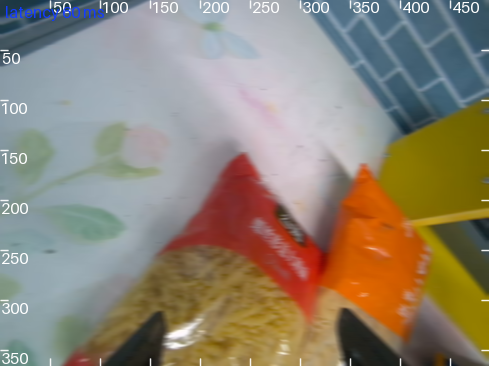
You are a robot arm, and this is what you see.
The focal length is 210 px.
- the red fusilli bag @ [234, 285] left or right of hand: Left.
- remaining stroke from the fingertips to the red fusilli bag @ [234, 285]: 5.3cm.
